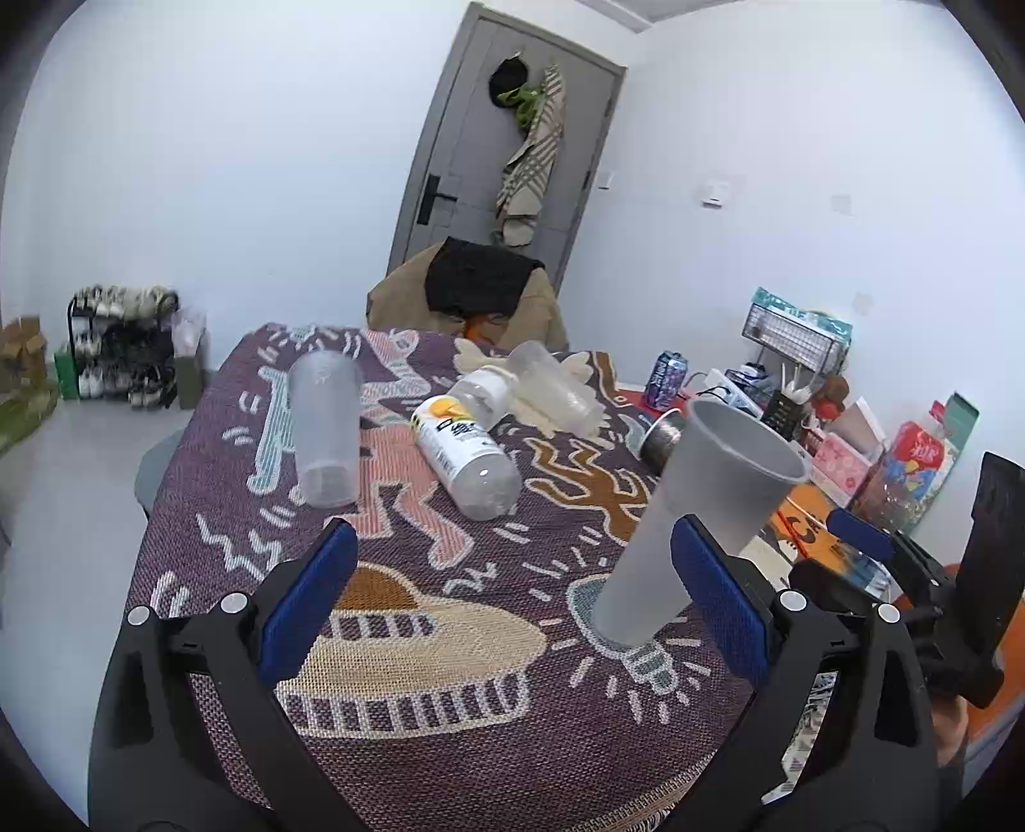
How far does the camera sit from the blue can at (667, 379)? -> 72.1 centimetres.
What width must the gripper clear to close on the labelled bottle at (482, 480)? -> 6.1 centimetres.
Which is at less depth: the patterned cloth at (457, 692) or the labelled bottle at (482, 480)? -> The patterned cloth.
